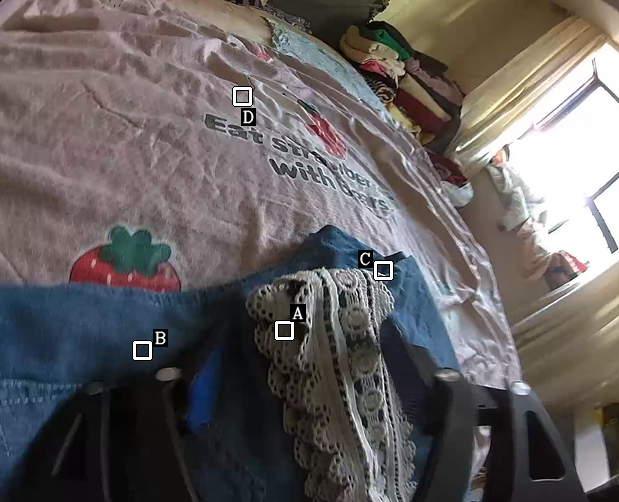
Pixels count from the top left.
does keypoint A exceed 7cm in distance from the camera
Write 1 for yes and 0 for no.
1
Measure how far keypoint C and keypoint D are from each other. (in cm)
~22cm
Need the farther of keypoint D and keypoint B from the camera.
Keypoint D
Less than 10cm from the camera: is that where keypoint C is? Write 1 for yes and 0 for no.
0
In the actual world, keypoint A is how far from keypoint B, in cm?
~5cm
